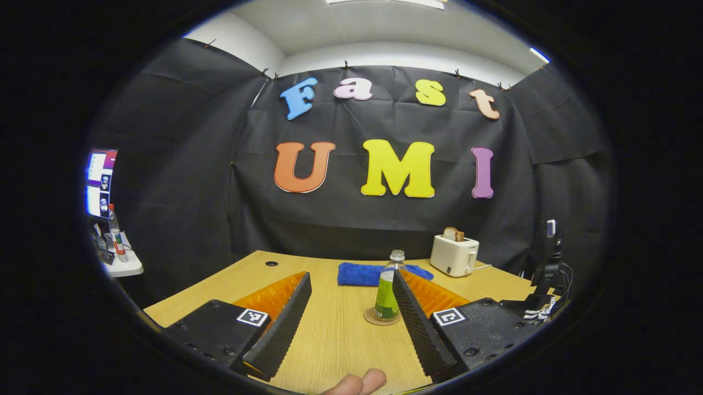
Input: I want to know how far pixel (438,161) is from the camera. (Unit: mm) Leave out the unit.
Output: 717
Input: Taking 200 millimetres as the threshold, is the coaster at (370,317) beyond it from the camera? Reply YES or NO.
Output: YES
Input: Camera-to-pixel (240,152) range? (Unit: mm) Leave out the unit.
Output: 747
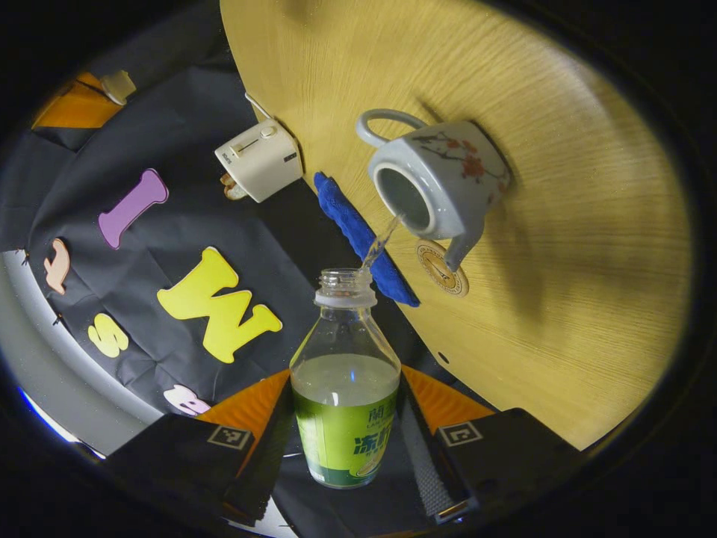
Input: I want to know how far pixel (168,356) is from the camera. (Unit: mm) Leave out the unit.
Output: 566
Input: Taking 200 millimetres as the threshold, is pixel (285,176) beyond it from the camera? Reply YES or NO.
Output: YES
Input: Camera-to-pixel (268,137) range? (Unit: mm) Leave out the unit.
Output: 358
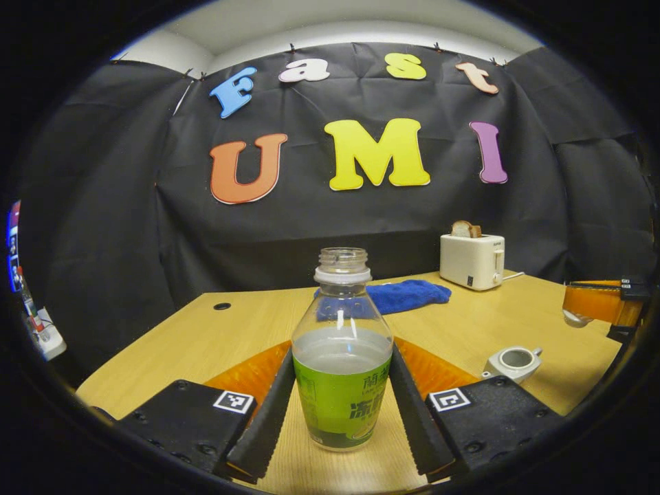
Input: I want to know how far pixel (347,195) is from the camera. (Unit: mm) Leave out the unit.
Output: 639
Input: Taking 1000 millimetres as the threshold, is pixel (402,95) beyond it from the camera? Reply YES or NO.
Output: NO
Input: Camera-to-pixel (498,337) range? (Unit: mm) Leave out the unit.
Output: 257
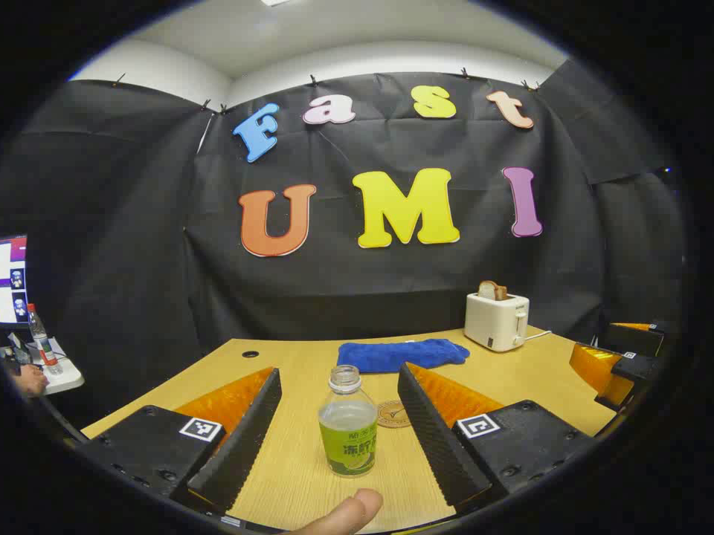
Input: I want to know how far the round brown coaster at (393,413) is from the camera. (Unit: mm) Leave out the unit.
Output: 326
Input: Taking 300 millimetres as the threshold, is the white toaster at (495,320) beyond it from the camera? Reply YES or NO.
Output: YES
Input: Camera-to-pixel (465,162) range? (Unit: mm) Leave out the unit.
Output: 710
